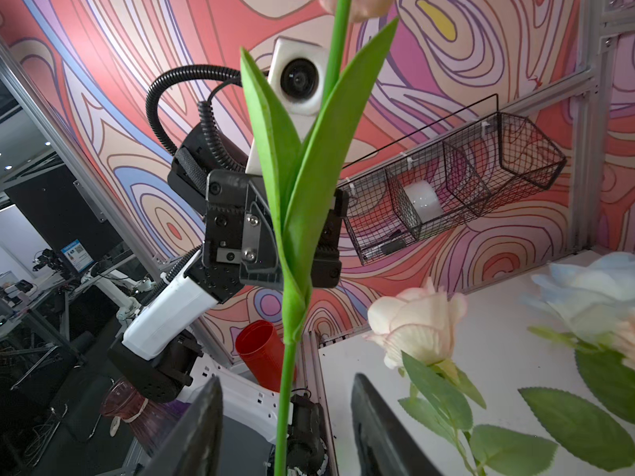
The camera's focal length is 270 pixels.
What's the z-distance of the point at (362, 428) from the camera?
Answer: It's about 8.3 cm away.
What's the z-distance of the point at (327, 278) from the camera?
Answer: It's about 19.7 cm away.
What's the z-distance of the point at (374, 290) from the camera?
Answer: It's about 79.4 cm away.
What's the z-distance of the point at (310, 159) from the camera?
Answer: It's about 9.5 cm away.
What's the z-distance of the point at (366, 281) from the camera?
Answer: It's about 77.6 cm away.
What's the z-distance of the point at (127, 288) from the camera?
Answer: It's about 110.4 cm away.
